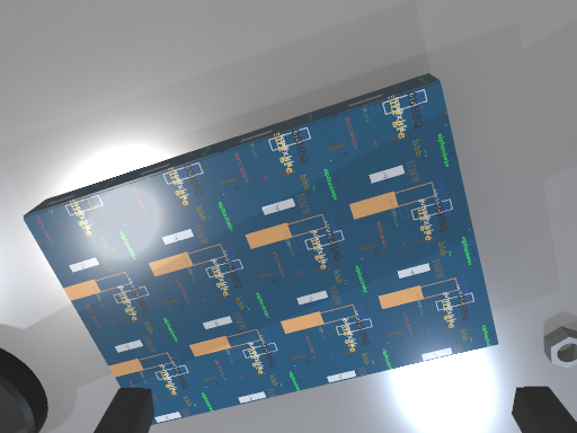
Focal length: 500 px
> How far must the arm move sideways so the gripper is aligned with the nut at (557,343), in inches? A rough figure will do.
5 inches to the right, more or less.
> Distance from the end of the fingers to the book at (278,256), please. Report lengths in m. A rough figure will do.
Close to 0.11 meters.
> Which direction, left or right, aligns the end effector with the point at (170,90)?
Going by the photo, left.
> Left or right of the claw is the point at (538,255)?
Right, I think.
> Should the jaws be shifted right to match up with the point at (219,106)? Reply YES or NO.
NO
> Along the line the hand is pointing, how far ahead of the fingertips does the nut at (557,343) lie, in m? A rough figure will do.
I'd say 0.12 meters.
